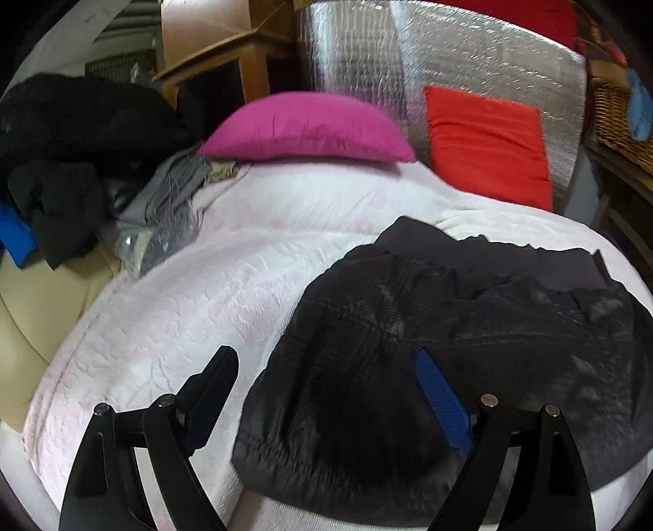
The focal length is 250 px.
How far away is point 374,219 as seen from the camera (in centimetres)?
39.4

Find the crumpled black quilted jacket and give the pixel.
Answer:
(429, 351)

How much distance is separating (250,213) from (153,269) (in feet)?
0.692

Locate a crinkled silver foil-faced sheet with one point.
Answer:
[408,61]

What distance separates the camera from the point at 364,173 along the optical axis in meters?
0.403

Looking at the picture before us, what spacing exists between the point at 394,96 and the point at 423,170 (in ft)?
1.314

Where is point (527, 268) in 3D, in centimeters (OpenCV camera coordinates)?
(26.0, -1.6, 24.7)

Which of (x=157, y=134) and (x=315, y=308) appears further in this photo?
(x=157, y=134)

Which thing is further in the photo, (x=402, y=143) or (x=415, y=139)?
(x=415, y=139)

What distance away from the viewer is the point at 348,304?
7.47 inches

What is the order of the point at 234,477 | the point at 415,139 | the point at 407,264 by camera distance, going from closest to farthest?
the point at 234,477 < the point at 407,264 < the point at 415,139

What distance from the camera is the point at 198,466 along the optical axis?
14.3cm

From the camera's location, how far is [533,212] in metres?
0.423

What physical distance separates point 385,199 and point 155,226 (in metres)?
0.406

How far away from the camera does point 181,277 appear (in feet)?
1.122

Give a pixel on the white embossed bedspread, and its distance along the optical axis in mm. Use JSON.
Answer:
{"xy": [196, 302], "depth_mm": 291}

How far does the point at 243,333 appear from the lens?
24.7cm

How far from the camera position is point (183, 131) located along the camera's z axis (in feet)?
1.331

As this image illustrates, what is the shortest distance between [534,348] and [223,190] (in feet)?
1.693

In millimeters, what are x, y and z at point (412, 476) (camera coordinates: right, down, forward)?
(46, 103, 98)
